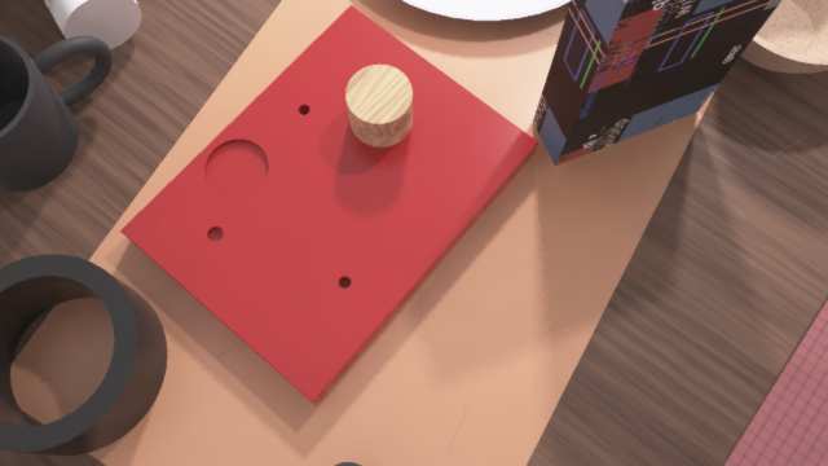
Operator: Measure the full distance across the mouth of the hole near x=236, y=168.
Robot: About 4 centimetres.
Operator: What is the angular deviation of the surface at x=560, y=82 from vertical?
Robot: About 0°.
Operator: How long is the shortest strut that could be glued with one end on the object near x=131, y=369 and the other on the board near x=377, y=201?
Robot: About 2 centimetres.
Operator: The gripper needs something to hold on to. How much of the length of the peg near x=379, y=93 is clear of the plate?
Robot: About 3 centimetres.
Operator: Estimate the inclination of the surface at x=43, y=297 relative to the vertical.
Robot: About 0°.
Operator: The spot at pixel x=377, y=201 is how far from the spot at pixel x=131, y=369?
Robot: About 16 centimetres.
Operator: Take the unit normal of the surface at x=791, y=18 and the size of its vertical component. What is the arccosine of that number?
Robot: About 0°.
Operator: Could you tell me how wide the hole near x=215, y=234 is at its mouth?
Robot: About 1 centimetre.
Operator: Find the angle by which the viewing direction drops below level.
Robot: About 71°.
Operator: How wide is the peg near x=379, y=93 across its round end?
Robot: About 4 centimetres.
